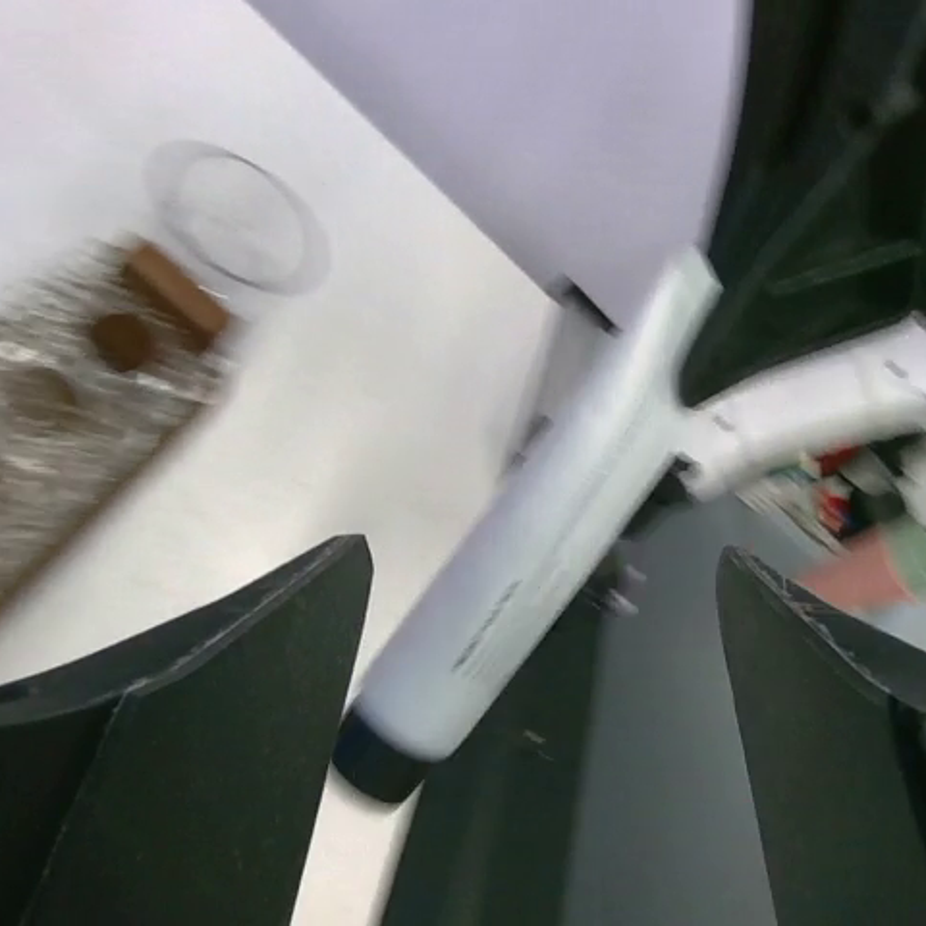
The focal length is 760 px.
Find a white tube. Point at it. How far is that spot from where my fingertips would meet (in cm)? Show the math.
Where the fingertips would meet: at (539, 559), depth ≈ 14.9 cm
White tube: at (562, 510), depth ≈ 18.3 cm
Ahead = object depth - fingertip depth = 18.3 - 14.9 = 3.4 cm
Right of the fingertips ≈ 0.4 cm
Down from the fingertips ≈ -0.8 cm
Total distance = sqrt(ahead^2 + right^2 + down^2) = sqrt(3.4^2 + 0.4^2 + (-0.8)^2) = 3.5 cm
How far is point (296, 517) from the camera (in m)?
0.466
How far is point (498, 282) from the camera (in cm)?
72.9
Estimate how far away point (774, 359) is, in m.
0.209
